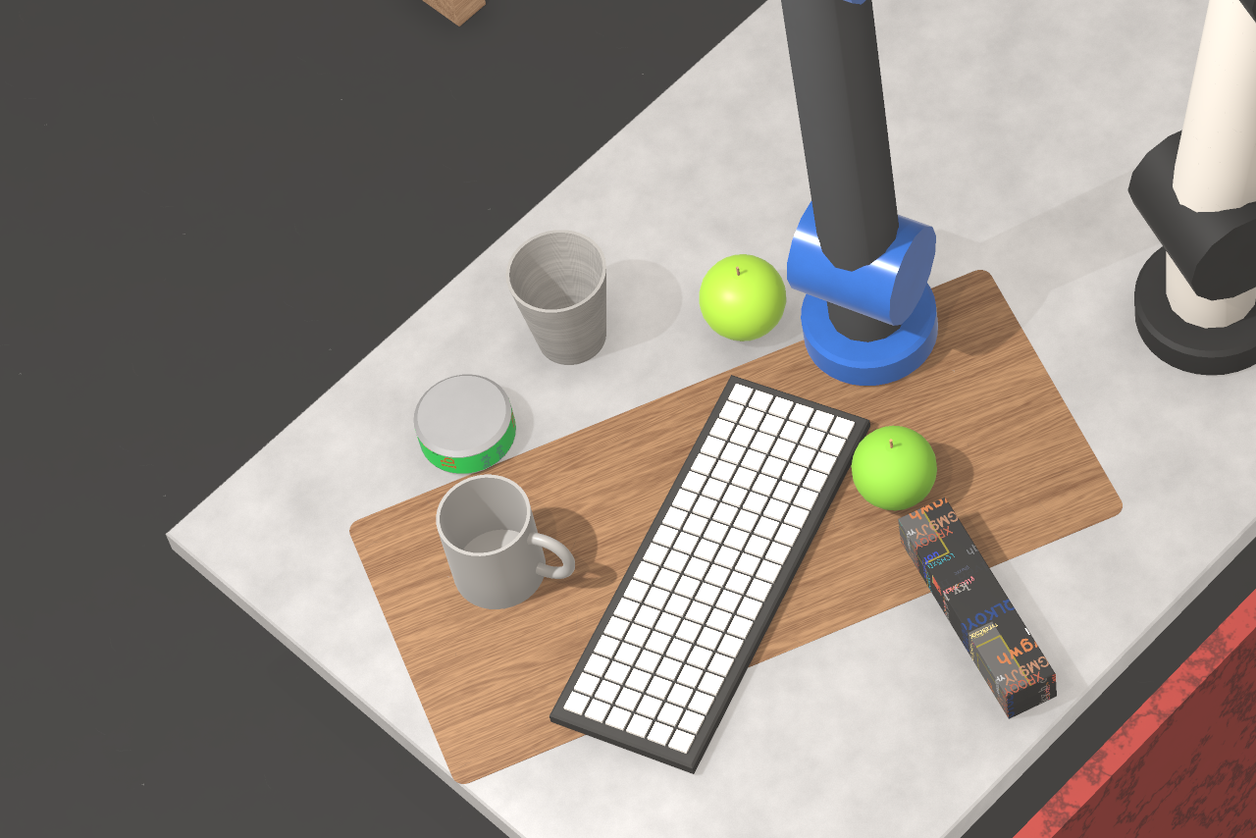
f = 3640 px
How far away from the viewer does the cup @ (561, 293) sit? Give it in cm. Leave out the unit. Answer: 319
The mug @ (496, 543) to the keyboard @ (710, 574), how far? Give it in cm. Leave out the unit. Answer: 19
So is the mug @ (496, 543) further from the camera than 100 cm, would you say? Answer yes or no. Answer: yes
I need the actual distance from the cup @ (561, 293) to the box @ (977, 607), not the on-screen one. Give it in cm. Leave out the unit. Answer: 49
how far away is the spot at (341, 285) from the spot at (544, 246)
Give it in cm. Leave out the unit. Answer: 110
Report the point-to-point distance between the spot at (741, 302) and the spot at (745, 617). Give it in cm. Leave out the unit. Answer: 29
